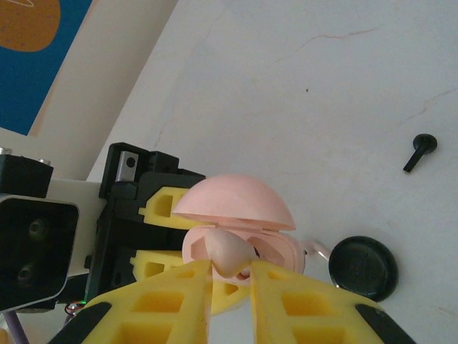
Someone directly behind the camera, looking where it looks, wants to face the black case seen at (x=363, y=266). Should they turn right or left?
right
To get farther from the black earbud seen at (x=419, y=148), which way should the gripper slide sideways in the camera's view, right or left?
left
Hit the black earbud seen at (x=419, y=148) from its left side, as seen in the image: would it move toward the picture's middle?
no
